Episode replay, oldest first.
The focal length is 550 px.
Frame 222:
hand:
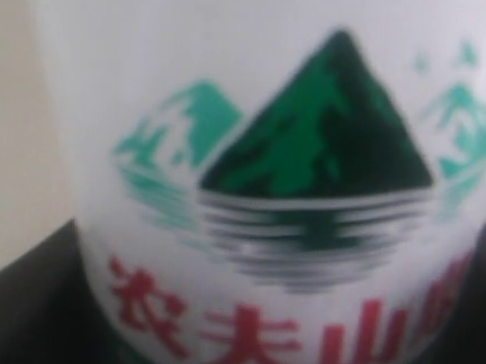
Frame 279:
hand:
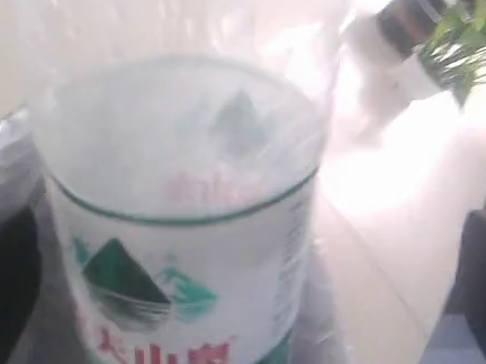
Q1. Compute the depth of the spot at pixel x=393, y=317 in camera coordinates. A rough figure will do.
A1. 770 millimetres

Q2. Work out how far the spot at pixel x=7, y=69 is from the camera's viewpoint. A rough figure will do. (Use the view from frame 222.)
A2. 356 millimetres

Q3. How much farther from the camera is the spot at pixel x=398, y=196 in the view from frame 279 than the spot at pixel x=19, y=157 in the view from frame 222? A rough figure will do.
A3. 566 millimetres

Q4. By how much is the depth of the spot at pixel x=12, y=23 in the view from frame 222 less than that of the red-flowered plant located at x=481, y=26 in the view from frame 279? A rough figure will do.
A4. 846 millimetres

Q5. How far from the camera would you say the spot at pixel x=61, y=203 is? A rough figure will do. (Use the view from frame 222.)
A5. 346 millimetres

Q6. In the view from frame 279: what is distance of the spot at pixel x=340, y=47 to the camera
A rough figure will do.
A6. 1003 millimetres

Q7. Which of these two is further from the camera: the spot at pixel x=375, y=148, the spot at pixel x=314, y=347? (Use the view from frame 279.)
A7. The spot at pixel x=375, y=148

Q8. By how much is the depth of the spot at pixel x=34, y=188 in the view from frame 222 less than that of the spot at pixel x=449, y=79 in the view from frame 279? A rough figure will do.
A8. 819 millimetres

